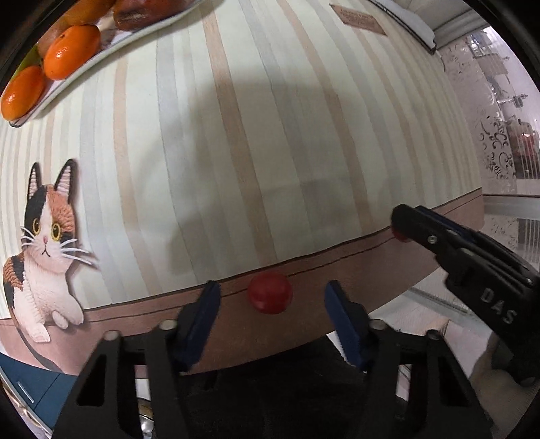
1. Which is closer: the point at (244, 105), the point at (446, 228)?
point at (446, 228)
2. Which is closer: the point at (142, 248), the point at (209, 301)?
point at (209, 301)
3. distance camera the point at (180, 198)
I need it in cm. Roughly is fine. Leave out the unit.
13
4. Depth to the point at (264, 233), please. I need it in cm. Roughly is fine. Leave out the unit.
14
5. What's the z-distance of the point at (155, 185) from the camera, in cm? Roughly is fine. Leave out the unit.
12
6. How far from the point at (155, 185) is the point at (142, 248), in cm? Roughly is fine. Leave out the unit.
4
